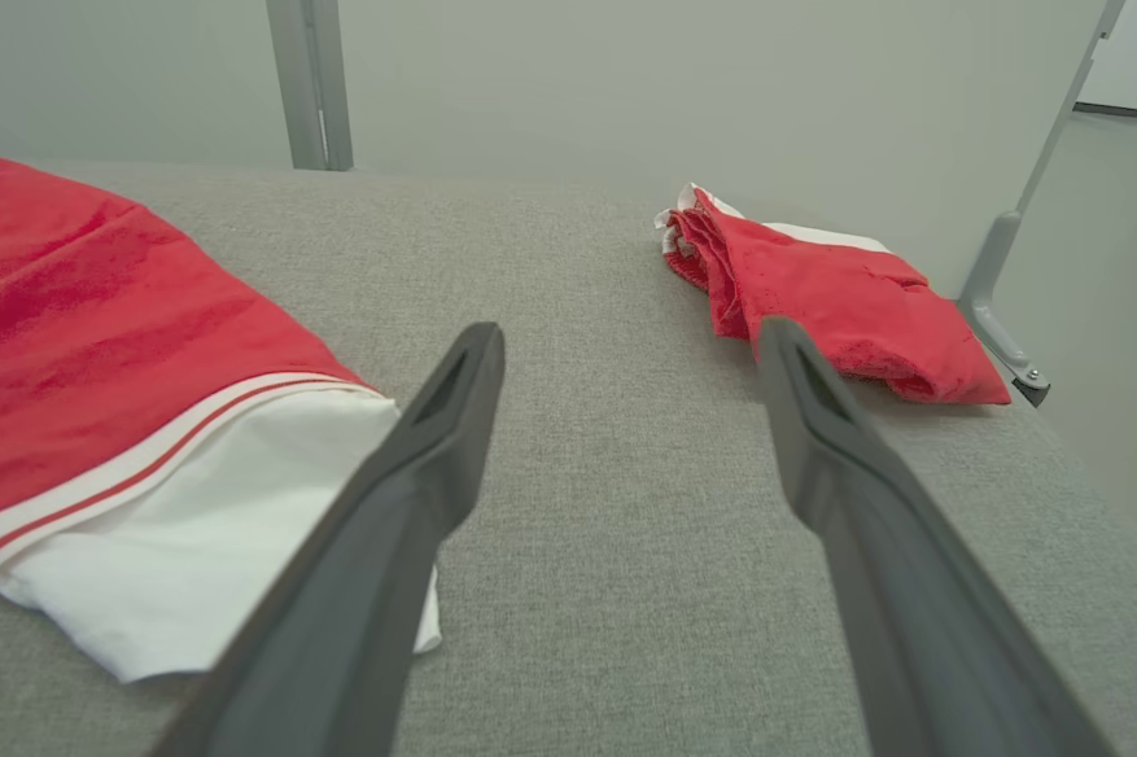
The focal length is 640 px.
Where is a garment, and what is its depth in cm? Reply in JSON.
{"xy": [772, 268], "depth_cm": 32.0}
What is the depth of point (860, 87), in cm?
83.7
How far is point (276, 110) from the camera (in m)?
0.77
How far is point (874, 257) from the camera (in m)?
0.39
